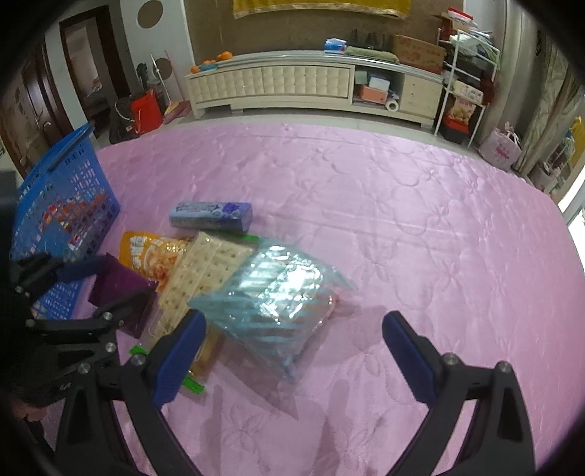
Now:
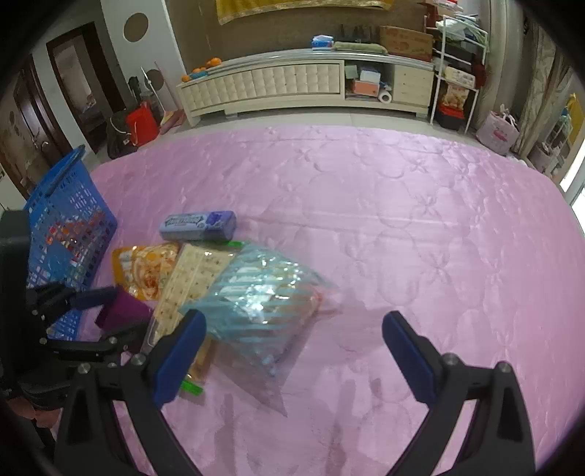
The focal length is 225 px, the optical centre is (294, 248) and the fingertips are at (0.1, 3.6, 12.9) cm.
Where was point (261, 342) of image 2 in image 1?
[283, 340]
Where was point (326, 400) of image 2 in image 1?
[342, 402]
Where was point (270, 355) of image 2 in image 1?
[290, 356]
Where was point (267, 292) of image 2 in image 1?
[290, 290]
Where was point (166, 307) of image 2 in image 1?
[173, 296]
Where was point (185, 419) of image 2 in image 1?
[187, 419]
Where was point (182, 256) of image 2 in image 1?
[195, 244]
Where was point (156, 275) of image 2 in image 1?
[169, 267]
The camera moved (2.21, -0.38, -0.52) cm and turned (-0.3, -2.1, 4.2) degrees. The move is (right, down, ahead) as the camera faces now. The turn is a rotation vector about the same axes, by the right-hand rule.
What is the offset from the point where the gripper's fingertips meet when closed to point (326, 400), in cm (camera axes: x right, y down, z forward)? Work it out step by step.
Match in image 1: (342, 402)
Lens distortion: too large to triangulate
Depth by eye ~ 12.4 cm
Right of the camera ~ 2.2 cm
Down from the camera ~ 10.1 cm
From the fingertips = (right, down, depth) - fingertips = (2.2, 10.1, 12.4) - (0.1, 3.6, 12.9) = (2.1, 6.5, -0.5) cm
If I closed now, would that point be between the fingertips? no
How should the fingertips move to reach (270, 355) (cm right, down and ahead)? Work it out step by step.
Match in image 1: (290, 356)
Lens distortion: too large to triangulate
Depth by eye ~ 12.5 cm
Right of the camera ~ -1.5 cm
Down from the camera ~ 6.5 cm
From the fingertips = (right, down, depth) - fingertips = (-1.5, 6.5, 12.5) - (0.1, 3.6, 12.9) = (-1.6, 2.9, -0.4) cm
If I closed now, would that point be between the fingertips? no
